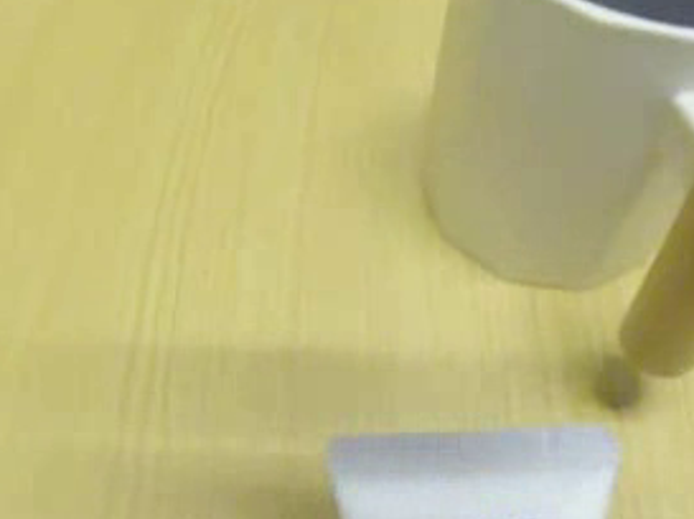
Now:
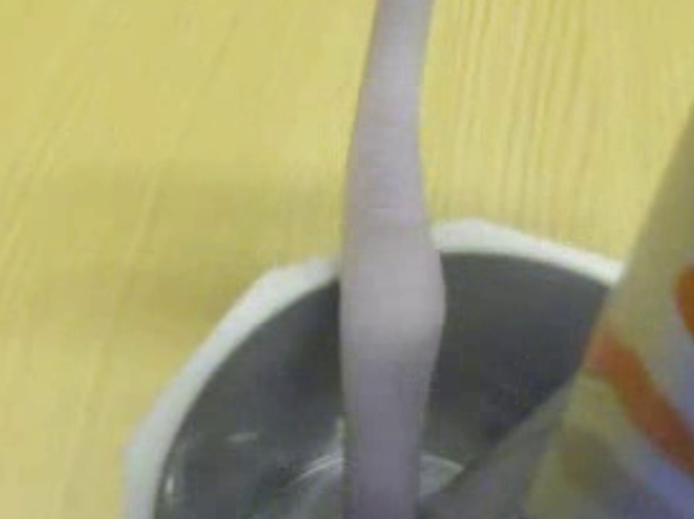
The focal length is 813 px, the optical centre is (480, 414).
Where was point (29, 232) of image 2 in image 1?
[236, 5]
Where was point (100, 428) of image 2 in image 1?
[321, 88]
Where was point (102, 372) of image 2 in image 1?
[315, 62]
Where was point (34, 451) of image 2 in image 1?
[272, 101]
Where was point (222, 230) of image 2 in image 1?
out of view
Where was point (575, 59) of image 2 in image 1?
out of view
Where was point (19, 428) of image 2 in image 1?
[257, 92]
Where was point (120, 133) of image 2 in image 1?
out of view
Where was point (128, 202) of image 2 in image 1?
out of view
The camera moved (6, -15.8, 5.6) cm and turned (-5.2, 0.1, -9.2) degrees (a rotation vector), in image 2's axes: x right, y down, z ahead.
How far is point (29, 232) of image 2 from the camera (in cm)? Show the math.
In image 1: (236, 5)
Lens distortion: too large to triangulate
Depth: about 19.2 cm
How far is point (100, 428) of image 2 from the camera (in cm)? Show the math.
In image 1: (321, 88)
Lens distortion: too large to triangulate
Depth: about 18.2 cm
